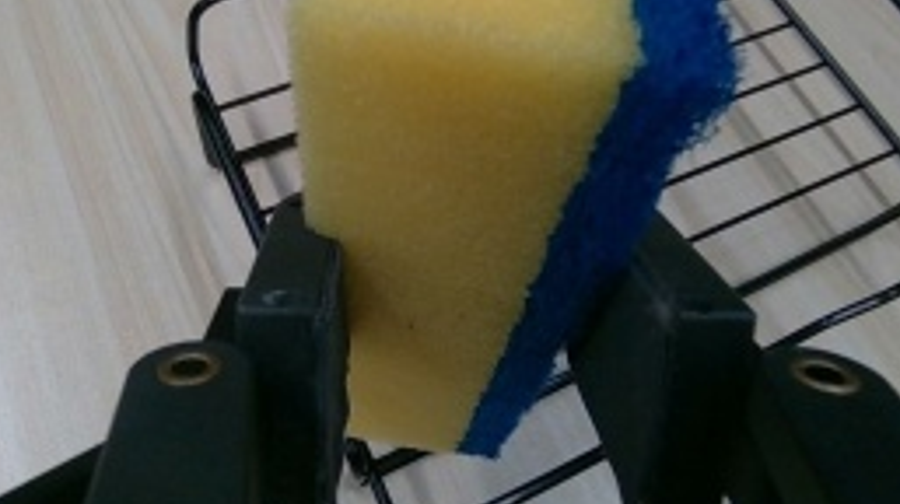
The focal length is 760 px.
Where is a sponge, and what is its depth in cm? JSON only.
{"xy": [516, 64], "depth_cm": 5.9}
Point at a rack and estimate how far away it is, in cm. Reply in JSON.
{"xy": [796, 68], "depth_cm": 29.8}
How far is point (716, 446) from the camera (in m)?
0.074
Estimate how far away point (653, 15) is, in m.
0.059
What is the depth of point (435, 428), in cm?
12.3
